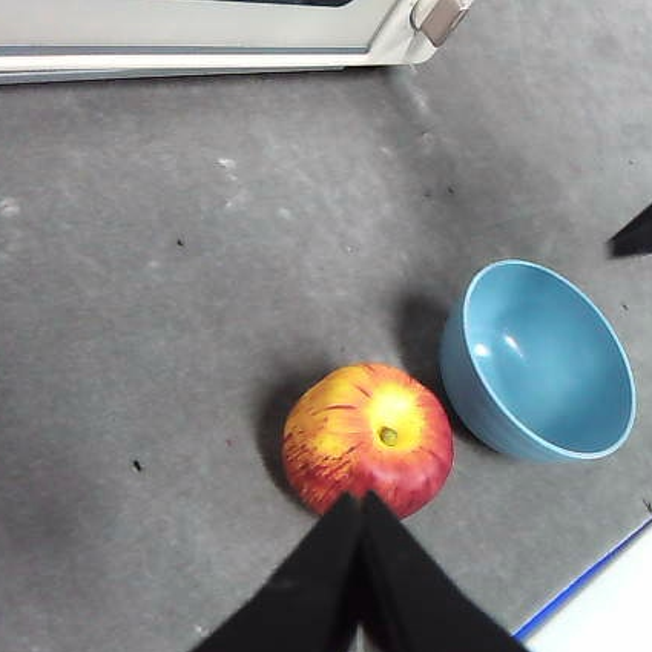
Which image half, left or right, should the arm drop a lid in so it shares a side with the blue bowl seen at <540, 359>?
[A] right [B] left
A
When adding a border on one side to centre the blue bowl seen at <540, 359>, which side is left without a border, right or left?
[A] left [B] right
A
